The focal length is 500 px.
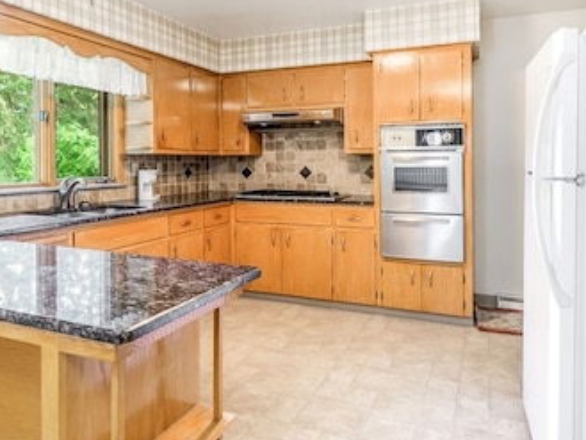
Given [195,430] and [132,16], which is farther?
[132,16]

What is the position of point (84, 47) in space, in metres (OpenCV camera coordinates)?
(-1.41, -1.17, 3.21)

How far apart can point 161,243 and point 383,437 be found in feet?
6.87

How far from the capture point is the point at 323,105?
4.52m

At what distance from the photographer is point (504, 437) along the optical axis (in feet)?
7.82

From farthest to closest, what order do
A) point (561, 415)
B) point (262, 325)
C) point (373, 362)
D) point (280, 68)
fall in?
1. point (280, 68)
2. point (262, 325)
3. point (373, 362)
4. point (561, 415)

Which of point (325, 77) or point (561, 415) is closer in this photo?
point (561, 415)

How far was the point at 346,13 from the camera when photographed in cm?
402

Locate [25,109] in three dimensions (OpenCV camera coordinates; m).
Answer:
(-1.80, -0.74, 3.18)

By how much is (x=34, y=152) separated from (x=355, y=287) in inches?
107

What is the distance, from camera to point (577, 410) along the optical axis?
177 cm

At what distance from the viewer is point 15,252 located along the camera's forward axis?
5.66 ft

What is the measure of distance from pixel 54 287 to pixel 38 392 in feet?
1.18

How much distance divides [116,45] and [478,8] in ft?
8.72

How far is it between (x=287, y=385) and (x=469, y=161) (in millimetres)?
2223

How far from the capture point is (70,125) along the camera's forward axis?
3563 millimetres

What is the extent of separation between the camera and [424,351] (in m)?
3.43

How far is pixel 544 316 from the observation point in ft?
6.55

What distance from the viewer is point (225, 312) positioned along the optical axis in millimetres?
4191

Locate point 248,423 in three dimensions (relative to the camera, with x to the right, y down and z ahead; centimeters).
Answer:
(-23, 97, 242)

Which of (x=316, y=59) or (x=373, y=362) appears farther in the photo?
(x=316, y=59)

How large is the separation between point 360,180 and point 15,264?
3.65 metres

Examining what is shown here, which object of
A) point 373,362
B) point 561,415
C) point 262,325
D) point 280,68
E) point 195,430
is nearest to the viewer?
point 195,430
